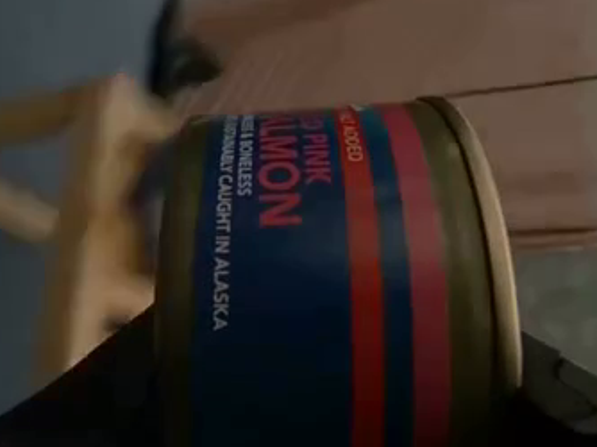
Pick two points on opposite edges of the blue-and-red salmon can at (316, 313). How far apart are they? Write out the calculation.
True span: about 4.4 cm
Opposite edges: (154, 313), (515, 313)
Span in the image = 515 - 154 = 361 px
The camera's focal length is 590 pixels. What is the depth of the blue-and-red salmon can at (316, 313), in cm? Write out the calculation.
Depth = focal length * true span / span in the image = 590 * 4.4 / 361 = 7.2 cm
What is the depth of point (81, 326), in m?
0.219
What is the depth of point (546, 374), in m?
0.070
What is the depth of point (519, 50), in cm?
150.8
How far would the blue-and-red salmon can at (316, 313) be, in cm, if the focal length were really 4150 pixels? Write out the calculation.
Depth = focal length * true span / span in the image = 4150 * 4.4 / 361 = 50.6 cm
